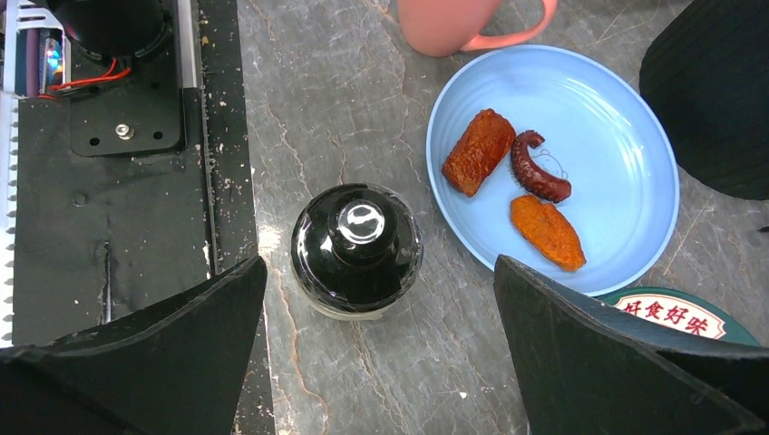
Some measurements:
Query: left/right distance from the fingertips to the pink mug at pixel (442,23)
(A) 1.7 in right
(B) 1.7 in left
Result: A
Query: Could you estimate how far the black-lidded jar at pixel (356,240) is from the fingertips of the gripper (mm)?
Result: 20 mm.
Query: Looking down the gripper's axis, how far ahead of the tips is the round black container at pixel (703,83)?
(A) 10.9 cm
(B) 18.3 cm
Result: B
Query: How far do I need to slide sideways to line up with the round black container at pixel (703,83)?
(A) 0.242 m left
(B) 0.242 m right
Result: B
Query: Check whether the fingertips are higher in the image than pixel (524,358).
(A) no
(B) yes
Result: B
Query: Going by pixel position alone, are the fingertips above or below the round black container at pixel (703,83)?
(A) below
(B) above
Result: A
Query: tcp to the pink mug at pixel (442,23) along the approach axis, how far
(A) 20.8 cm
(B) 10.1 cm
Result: A
